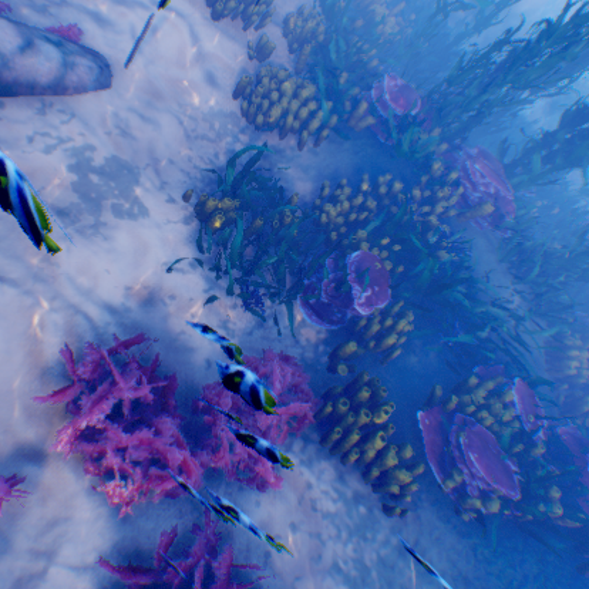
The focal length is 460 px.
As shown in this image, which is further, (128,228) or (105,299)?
(128,228)

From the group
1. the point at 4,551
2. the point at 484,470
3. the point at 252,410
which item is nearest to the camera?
the point at 4,551

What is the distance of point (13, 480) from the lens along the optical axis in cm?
429

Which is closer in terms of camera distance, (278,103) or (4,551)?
(4,551)

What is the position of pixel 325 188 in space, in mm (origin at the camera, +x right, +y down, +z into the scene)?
(496, -1844, 7734)

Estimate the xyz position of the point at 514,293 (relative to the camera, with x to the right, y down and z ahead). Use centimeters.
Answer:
(407, -9, 921)

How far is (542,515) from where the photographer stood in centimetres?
731

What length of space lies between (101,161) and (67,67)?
148 centimetres

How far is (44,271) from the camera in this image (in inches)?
206

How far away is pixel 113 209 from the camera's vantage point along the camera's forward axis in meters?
6.03

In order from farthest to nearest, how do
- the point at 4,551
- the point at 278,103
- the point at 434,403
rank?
1. the point at 278,103
2. the point at 434,403
3. the point at 4,551

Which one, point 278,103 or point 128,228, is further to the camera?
point 278,103

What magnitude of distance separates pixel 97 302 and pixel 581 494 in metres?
7.83

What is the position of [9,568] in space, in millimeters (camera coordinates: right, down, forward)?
(-2631, 2481, 4248)

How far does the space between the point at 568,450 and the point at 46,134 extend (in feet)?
29.5

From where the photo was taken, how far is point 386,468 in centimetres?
634

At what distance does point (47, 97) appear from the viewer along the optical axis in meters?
5.91

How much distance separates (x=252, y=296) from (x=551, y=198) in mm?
10588

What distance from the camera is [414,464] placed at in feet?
21.6

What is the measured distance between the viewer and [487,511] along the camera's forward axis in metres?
7.03

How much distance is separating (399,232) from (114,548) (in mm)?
5556

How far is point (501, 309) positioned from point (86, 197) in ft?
23.4

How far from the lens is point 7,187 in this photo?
2436mm
